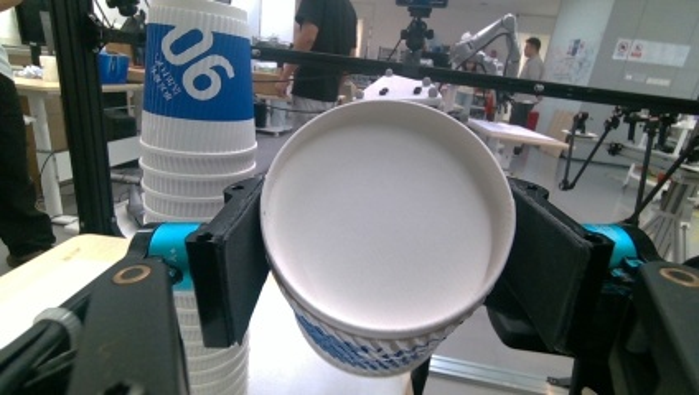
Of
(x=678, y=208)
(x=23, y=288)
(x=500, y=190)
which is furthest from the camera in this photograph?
(x=678, y=208)

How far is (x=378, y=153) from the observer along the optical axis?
0.106m

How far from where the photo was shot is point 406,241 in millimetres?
93

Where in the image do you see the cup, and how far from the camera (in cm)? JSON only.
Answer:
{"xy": [388, 239], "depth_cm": 9.4}

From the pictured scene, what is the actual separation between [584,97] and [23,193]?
211.6 centimetres

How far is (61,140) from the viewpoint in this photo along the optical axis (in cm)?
188.7

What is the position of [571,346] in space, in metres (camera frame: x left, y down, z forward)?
(-0.048, 0.033, 0.077)

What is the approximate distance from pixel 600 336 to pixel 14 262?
2.107 meters

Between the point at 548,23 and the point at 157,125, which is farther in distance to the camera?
the point at 548,23

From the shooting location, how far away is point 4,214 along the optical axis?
1.490 m

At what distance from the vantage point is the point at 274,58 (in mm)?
1000

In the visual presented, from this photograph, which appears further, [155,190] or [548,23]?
[548,23]

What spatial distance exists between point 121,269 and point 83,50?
1.366 m

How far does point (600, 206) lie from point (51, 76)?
4069mm

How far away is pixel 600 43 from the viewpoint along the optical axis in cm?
457.1

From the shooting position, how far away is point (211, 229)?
79mm

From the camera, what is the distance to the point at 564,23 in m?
4.642

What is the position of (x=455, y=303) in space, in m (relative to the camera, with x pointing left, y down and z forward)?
(-0.025, 0.026, 0.086)
